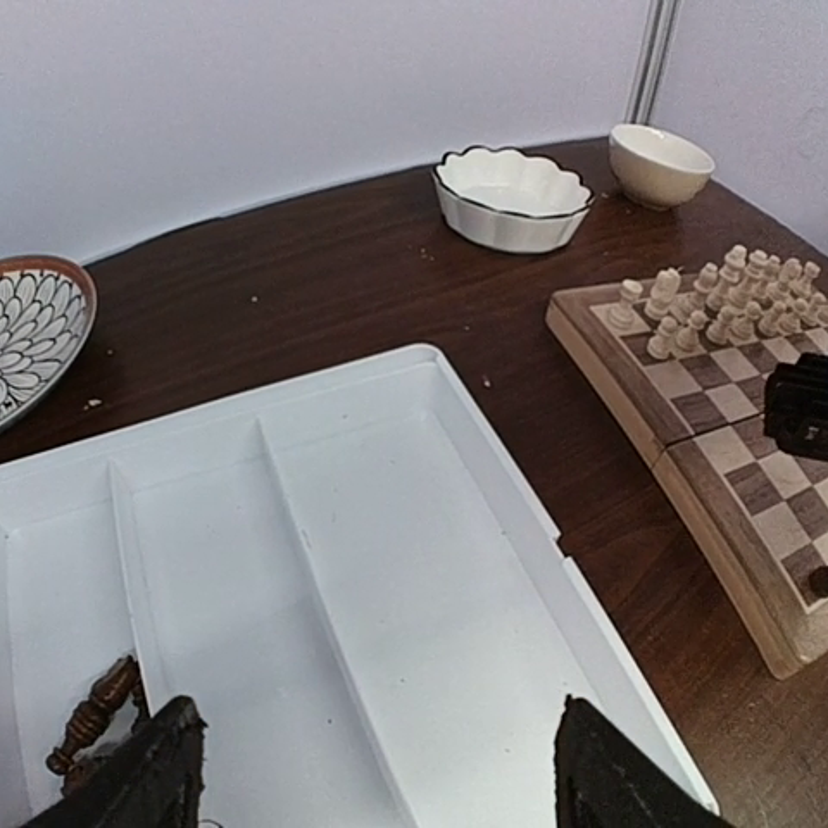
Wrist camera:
Input: Looking at the image, is the white tray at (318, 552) situated on the gripper's left or right? Answer in a sentence.
Output: The side of the gripper that the white tray is on is the left.
Input: Is the board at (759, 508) on the gripper's right or left side? Answer in a sentence.
Output: For alignment with the board, the direction of travel is right.
Input: Where is the plate at (31, 306) left-right relative to the gripper fingers, and how far? Answer in a sentence.
Output: The left/right gap between the gripper fingers and the plate at (31, 306) measures 27.0 centimeters to the left.
Input: Determine the axial distance between the fingertips and the plate at (31, 306). Answer in a sentence.
Output: Counting only the direction the gripper points, the plate at (31, 306) is ahead of the jaw tips by 32.8 centimeters.
